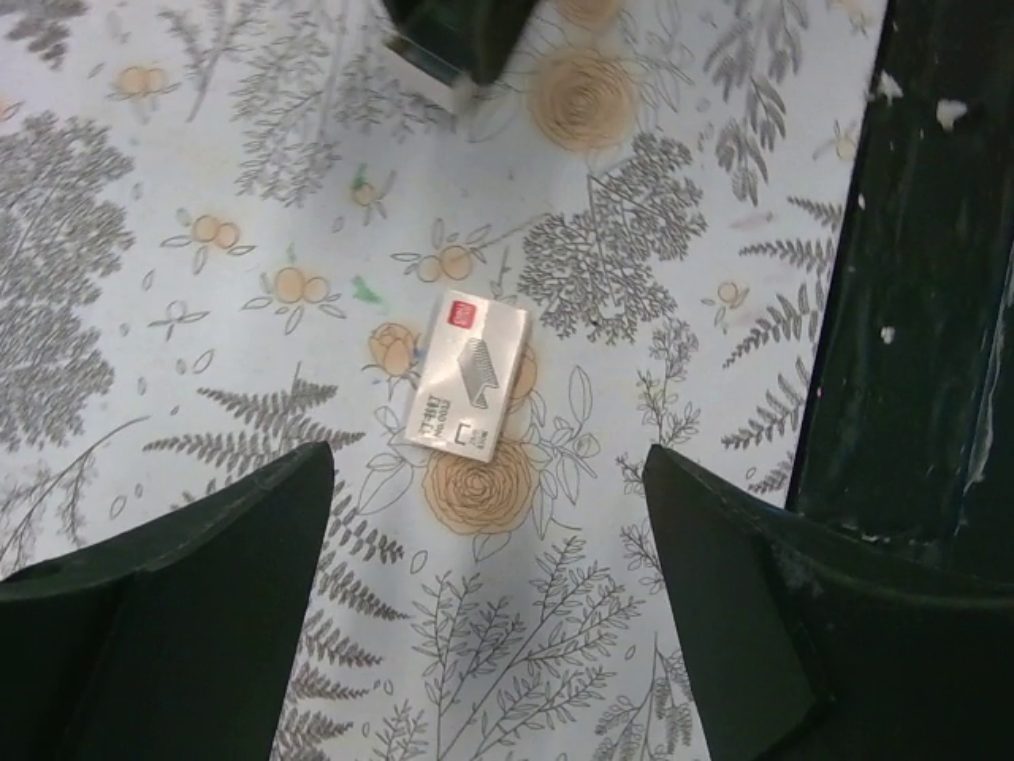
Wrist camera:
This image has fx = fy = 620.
<question>Depth estimate for the small white staple box, please. (in meters) A rough figure will do.</question>
<answer>0.21 m.</answer>
<question>Planning a pinch grasp: is the small white staple box narrower than the 0.07 m finger gap? (yes/no)</question>
<answer>Yes.</answer>
